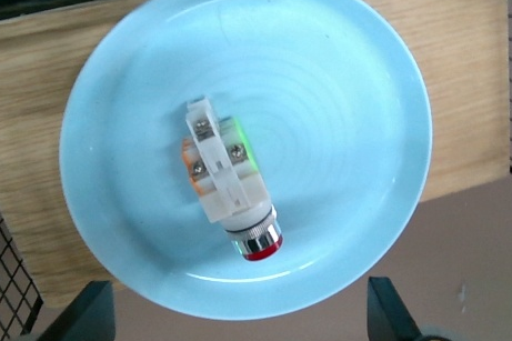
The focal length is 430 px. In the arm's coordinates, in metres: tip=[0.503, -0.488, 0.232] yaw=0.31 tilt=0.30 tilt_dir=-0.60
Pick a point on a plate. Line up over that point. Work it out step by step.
Plate: pixel (328, 110)
Where the gripper would land: (230, 228)
Gap right in the image ≈ 0.059 m
Gap up in the image ≈ 0.044 m
Image right, in the arm's axes = (cos(yaw), sin(yaw)) = (cos(0.31), sin(0.31)) = (0.952, 0.305)
Image up, in the arm's axes = (-sin(yaw), cos(yaw)) = (-0.305, 0.952)
Move = gap right · image right + gap up · image up = 0.059 · (0.952, 0.305) + 0.044 · (-0.305, 0.952) = (0.043, 0.060) m
New position = tip + move = (0.503, -0.488) + (0.043, 0.060) = (0.546, -0.428) m
Length of the move = √(0.043² + 0.060²) = 0.074 m
Lined up already (within 0.02 m)? 0.074 ≥ 0.02, so no
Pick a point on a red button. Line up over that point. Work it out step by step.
Red button: pixel (230, 180)
Where the gripper would land: (230, 228)
Gap right in the image ≈ 0.002 m
Gap up in the image ≈ 0.028 m
Image right, in the arm's axes = (cos(yaw), sin(yaw)) = (cos(0.31), sin(0.31)) = (0.952, 0.305)
Image up, in the arm's axes = (-sin(yaw), cos(yaw)) = (-0.305, 0.952)
Move = gap right · image right + gap up · image up = 0.002 · (0.952, 0.305) + 0.028 · (-0.305, 0.952) = (-0.007, 0.027) m
New position = tip + move = (0.503, -0.488) + (-0.007, 0.027) = (0.496, -0.461) m
Length of the move = √((-0.007)² + 0.027²) = 0.028 m
Lined up already (within 0.02 m)? 0.028 ≥ 0.02, so no
